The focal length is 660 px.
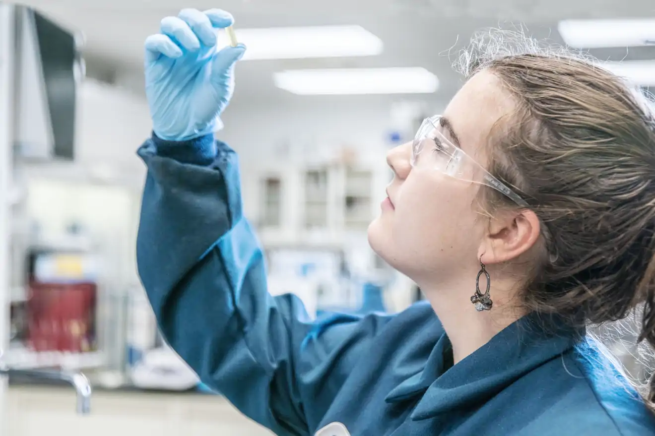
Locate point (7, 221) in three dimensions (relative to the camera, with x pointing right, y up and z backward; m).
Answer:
(-0.86, -0.01, -1.77)

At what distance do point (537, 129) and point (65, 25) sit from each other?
3.55ft

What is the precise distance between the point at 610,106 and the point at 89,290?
355cm

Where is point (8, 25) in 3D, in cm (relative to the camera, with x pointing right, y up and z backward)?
(-84, 51, -173)

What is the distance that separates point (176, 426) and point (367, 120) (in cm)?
529

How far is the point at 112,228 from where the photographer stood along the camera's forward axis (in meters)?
4.93

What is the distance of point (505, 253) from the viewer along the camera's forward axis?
0.92m

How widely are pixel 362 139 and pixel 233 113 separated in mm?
1560

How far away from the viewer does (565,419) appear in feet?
2.52

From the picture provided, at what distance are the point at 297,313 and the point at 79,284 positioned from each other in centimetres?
302

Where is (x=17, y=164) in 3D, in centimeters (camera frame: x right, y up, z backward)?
(-101, 17, -214)

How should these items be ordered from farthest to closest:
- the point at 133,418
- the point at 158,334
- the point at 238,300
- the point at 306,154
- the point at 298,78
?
1. the point at 306,154
2. the point at 298,78
3. the point at 158,334
4. the point at 133,418
5. the point at 238,300

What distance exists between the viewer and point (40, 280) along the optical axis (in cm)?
388

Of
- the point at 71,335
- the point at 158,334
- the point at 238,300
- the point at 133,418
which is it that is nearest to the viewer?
the point at 238,300

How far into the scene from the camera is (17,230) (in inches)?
148

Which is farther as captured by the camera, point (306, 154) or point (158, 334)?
point (306, 154)

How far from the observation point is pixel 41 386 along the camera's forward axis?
7.23 feet

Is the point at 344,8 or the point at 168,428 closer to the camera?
the point at 344,8

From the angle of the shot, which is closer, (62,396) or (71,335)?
(62,396)

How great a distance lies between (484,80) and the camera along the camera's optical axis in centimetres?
96

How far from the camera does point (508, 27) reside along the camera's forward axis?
108 centimetres

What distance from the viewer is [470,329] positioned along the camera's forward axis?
978 mm

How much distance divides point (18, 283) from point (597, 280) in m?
3.70
